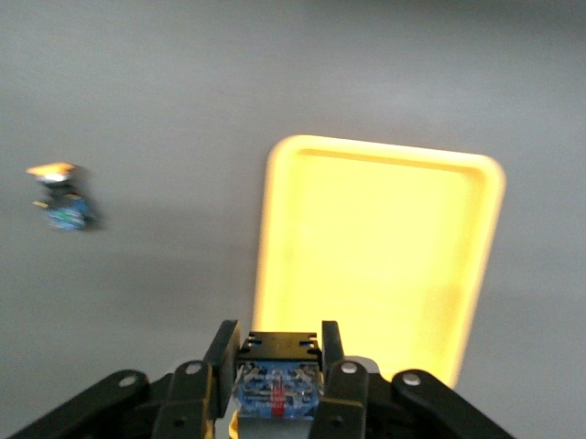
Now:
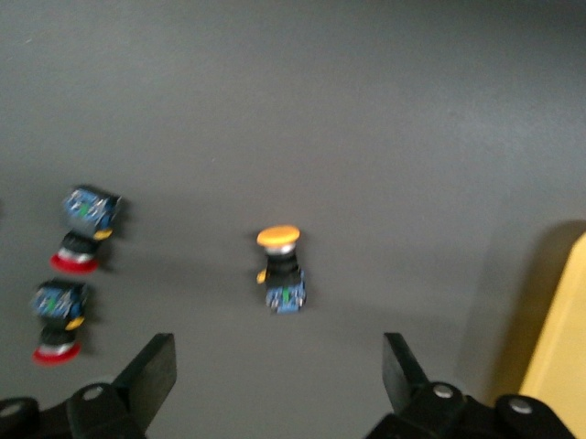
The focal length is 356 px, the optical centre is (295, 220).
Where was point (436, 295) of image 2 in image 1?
[194, 211]
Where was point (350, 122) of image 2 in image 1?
[95, 74]
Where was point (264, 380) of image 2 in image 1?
[75, 292]
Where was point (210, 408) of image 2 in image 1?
[37, 318]
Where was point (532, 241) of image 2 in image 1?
[260, 160]
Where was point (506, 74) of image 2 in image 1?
[210, 25]
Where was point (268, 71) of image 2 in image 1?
[21, 37]
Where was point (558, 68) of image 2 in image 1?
[249, 17]
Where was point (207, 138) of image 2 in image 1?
out of view
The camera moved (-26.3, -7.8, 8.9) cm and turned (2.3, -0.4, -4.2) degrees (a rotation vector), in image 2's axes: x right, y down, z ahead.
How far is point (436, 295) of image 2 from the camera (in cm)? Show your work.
Same point in image 1: (194, 211)
Lens distortion: small
With the camera's turn undone = (194, 211) rotated by (-2.3, 0.4, 4.2) degrees = (197, 218)
Parallax in x = 197 − 436 = -239 px
Pixels from centre = 197 − 295 = -98 px
Depth = (focal length × move right − pixels from centre × move ahead) / parallax = (356 × (-26.3) − (-98) × 8.9) / (-239) = (-9362.8 − (-872.2)) / (-239) = -8490.6 / (-239) = 35.5 cm
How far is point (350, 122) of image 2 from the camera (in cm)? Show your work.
Same point in image 1: (95, 74)
Lens distortion: small
With the camera's turn undone = (95, 74) rotated by (-2.3, 0.4, 4.2) degrees = (112, 77)
Parallax in x = 112 − 350 = -238 px
Pixels from centre = 112 − 295 = -183 px
Depth = (focal length × move right − pixels from centre × move ahead) / parallax = (356 × (-26.3) − (-183) × 8.9) / (-238) = (-9362.8 − (-1628.7)) / (-238) = -7734.1 / (-238) = 32.5 cm
